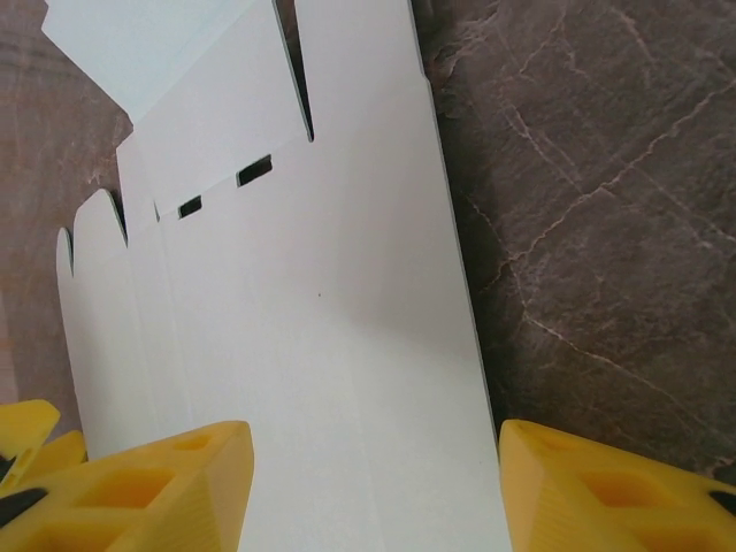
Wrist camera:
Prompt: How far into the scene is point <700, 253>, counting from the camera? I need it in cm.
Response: 7.7

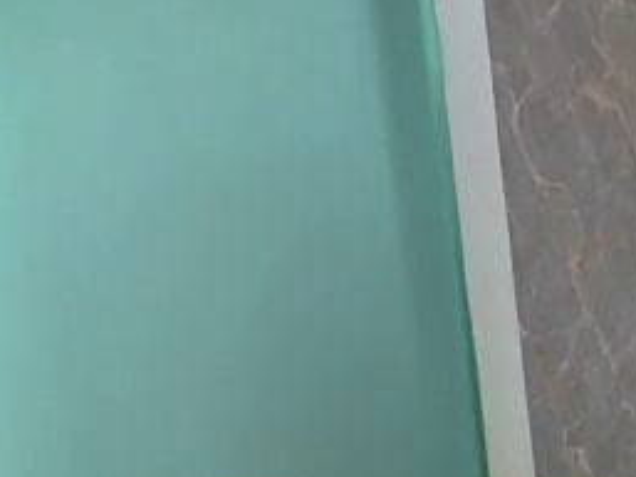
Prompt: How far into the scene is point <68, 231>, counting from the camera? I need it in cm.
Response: 17.4

